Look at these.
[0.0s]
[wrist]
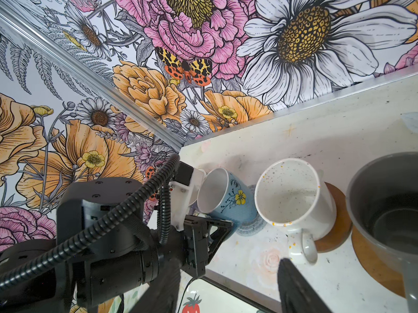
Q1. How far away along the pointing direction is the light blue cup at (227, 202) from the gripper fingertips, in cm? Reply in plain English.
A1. About 17.1 cm.

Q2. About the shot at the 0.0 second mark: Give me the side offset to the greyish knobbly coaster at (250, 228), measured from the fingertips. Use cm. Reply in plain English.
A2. Estimate: 4.8 cm right.

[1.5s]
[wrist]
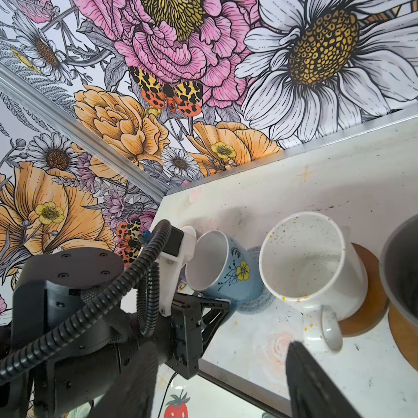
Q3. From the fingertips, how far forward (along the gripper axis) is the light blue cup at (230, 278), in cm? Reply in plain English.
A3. That'd be 16.9 cm.

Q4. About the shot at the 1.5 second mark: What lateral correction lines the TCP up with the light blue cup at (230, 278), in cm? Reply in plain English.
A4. My estimate is 1.4 cm right.

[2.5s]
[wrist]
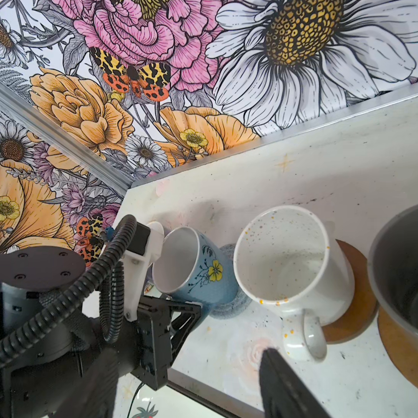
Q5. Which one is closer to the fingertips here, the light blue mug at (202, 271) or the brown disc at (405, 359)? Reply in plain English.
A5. The light blue mug.

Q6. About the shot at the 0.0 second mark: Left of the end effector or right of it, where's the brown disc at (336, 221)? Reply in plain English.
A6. My answer: right.

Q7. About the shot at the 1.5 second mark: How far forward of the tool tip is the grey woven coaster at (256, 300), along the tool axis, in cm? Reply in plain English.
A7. Approx. 20.6 cm.

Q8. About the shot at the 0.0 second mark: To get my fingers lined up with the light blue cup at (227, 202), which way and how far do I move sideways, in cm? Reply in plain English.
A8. 0.1 cm right or so.

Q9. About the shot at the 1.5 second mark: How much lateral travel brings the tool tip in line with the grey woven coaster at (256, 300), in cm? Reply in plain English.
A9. Probably 5.8 cm right.

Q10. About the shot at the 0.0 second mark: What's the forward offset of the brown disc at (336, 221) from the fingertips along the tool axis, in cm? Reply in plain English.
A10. It's 13.6 cm.

